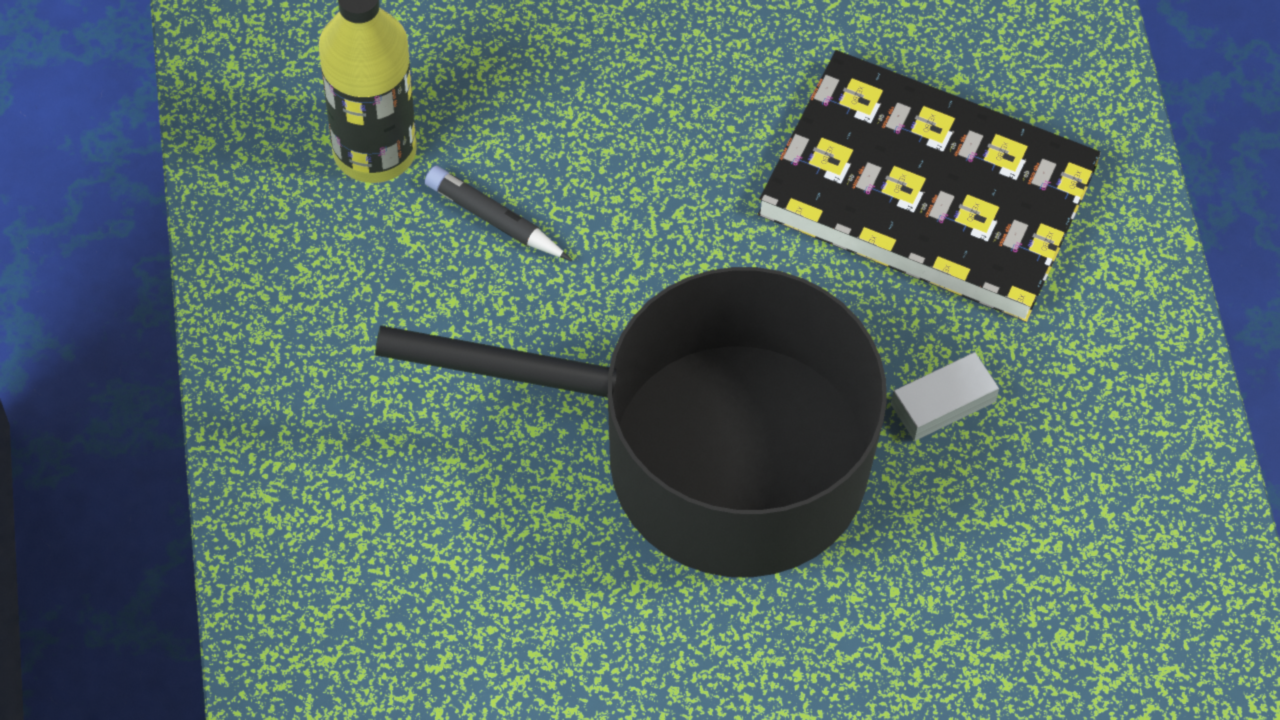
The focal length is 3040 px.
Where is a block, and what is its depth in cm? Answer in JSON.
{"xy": [944, 396], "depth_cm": 227.7}
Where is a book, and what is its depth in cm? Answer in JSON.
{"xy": [929, 184], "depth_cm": 236.3}
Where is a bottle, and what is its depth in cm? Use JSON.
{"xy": [368, 92], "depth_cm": 227.0}
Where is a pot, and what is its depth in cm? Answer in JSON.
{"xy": [720, 414], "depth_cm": 228.8}
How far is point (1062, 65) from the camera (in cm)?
244.8
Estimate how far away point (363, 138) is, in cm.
232.6
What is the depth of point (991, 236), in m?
2.342
